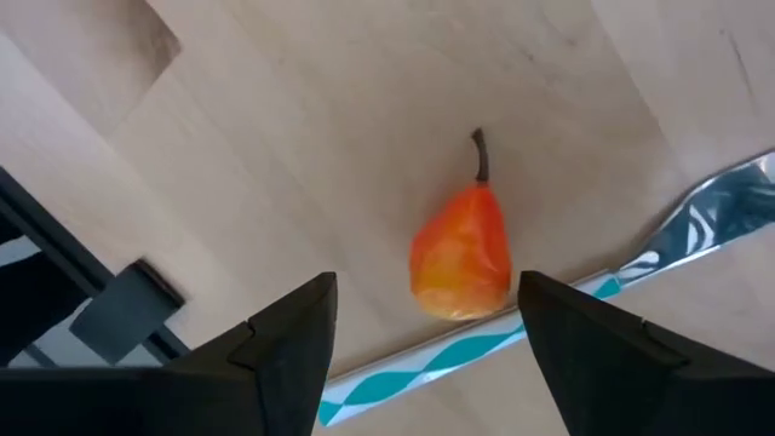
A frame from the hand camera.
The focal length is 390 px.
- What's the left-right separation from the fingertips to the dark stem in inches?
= 0.7 to the right
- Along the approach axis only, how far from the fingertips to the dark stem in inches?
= 0.8
